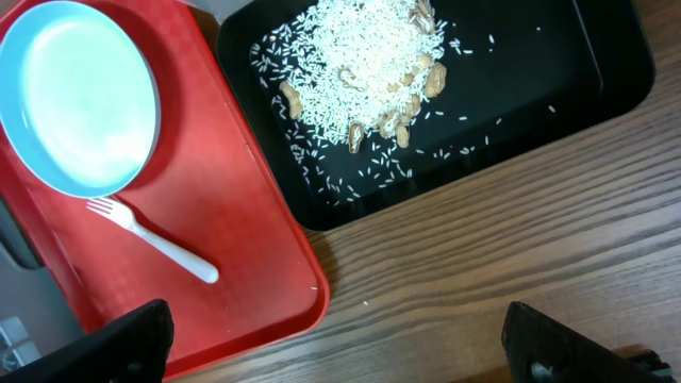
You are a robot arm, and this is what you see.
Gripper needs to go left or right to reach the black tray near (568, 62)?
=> Right.
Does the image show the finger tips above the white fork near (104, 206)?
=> No.
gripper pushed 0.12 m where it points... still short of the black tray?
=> Yes.
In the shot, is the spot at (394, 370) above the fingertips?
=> No.
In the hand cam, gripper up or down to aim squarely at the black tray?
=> Up.
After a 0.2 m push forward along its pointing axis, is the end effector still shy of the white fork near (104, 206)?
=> Yes.
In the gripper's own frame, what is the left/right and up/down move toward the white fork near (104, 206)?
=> Left: 0.250 m, down: 0.097 m.
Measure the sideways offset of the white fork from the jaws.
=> Left: 0.250 m.
